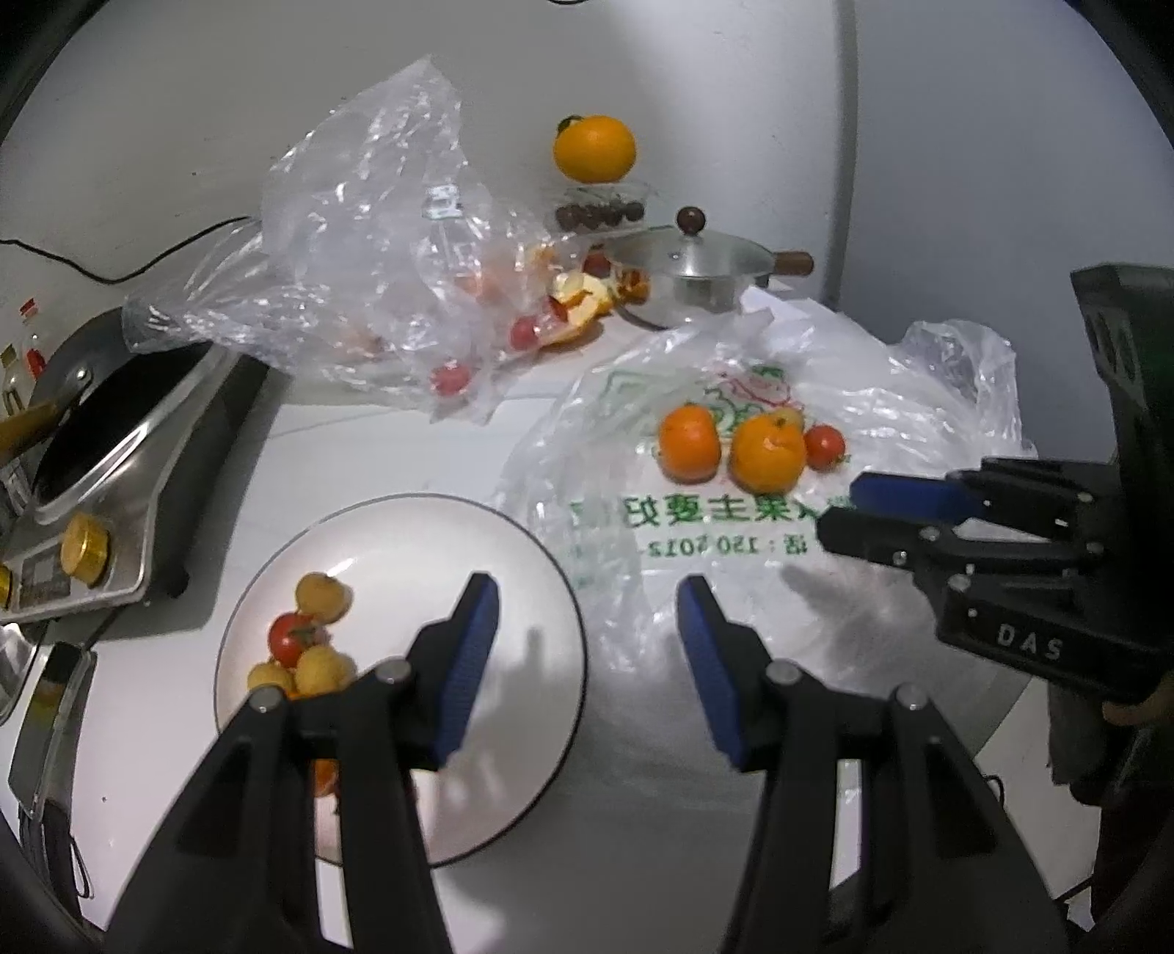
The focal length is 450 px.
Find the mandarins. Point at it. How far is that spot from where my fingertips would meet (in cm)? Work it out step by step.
Where the fingertips would meet: at (582, 591), depth: about 13.1 cm
Mandarins: at (688, 442), depth: about 23.8 cm
Ahead = object depth - fingertip depth = 23.8 - 13.1 = 10.7 cm
Right of the fingertips: about 5.7 cm
Down from the fingertips: about -5.2 cm
Distance = sqrt(ahead^2 + right^2 + down^2) = sqrt(10.7^2 + 5.7^2 + (-5.2)^2) = 13.2 cm
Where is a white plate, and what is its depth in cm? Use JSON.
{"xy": [441, 558], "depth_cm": 21.1}
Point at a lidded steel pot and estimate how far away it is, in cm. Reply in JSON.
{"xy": [690, 272], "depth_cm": 36.2}
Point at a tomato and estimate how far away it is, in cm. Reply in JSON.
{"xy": [290, 635], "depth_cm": 16.1}
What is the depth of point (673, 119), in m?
0.504
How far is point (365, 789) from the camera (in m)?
0.048
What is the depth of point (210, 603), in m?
0.206
